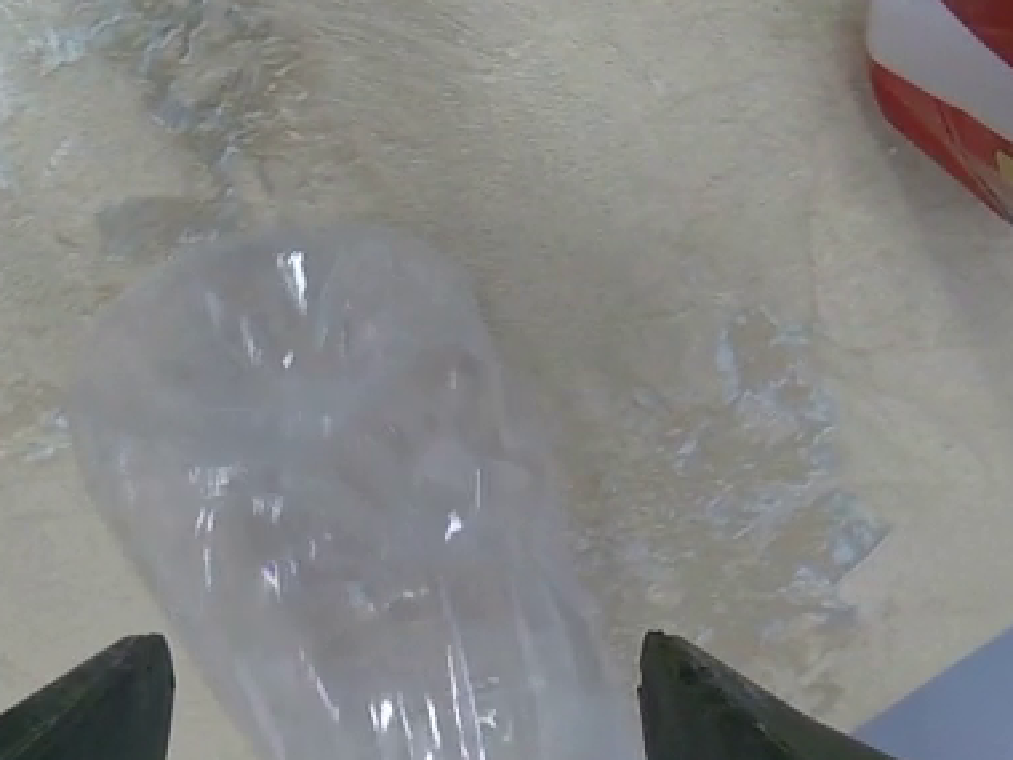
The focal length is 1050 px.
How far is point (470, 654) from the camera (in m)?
0.227
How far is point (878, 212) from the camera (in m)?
0.179
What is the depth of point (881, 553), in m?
0.228
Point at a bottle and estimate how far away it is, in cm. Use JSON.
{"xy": [313, 452], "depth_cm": 19.0}
